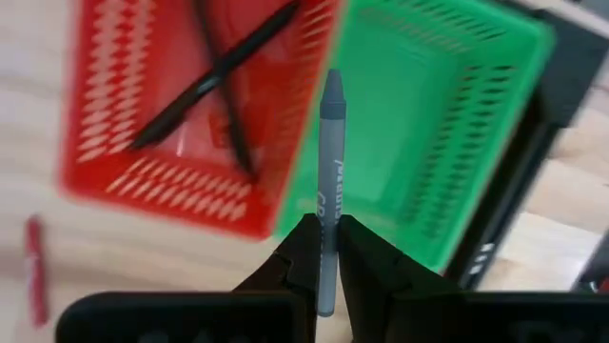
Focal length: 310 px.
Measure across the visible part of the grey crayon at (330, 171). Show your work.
Real span: about 8.2 cm
Endpoints: (326, 316), (334, 70)
Span in the image = sqrt((334 - 326)^2 + (316 - 70)^2) = 246 px
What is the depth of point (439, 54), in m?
0.210
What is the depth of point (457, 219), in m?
0.195
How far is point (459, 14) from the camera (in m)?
0.165
